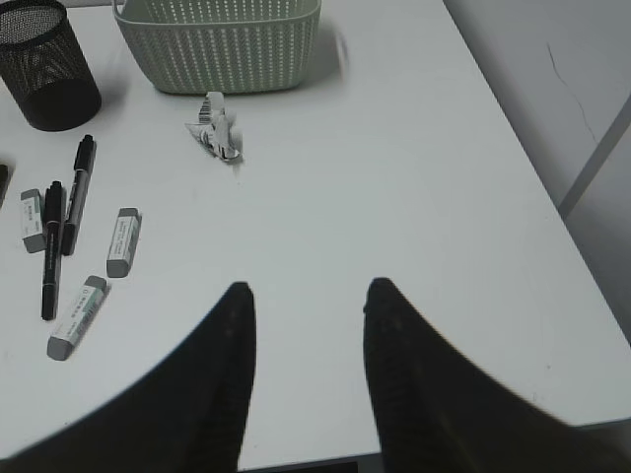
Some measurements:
Cutting the print down the middle and keeping only the right piece, would you still have most of the basket near [193, 46]?
a. no
b. yes
Answer: a.
With x increasing rightward, is the step dx from the pen holder near [46, 76] to the image centre positive?
a. yes
b. no
Answer: a.
Are both of these false from the camera's view: 'the grey-white eraser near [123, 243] is right of the gripper' and 'the gripper is left of the grey-white eraser'?
a. yes
b. no
Answer: a.
Quick one, camera's view: which side of the grey-white eraser is farther from the gripper, right or left?
a. right
b. left
Answer: b.
